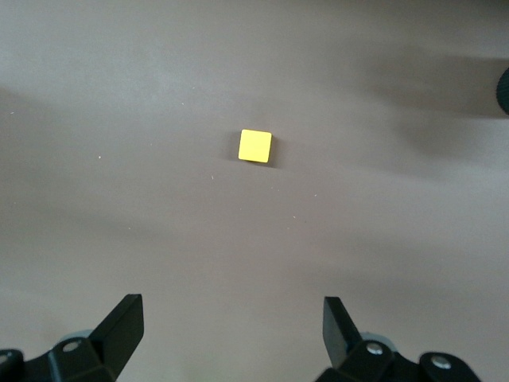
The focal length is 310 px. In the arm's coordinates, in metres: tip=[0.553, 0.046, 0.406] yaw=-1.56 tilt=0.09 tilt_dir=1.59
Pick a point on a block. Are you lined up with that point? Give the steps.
Block: pixel (255, 142)
Going straight down, the gripper lands at: (268, 198)
Gap right in the image ≈ -0.017 m
Gap up in the image ≈ 0.099 m
Image right, in the arm's axes = (cos(yaw), sin(yaw)) = (cos(-1.56), sin(-1.56)) = (0.011, -1.000)
Image up, in the arm's axes = (-sin(yaw), cos(yaw)) = (1.000, 0.011)
Move = gap right * image right + gap up * image up = -0.017 * (0.011, -1.000) + 0.099 * (1.000, 0.011) = (0.099, 0.018) m
Goal = tip + move = (0.553, 0.046) + (0.099, 0.018) = (0.652, 0.064) m
Distance to move = sqrt(0.099^2 + 0.018^2) = 0.101 m
Lined up (within 0.02 m)? 0.101 >= 0.02, so no
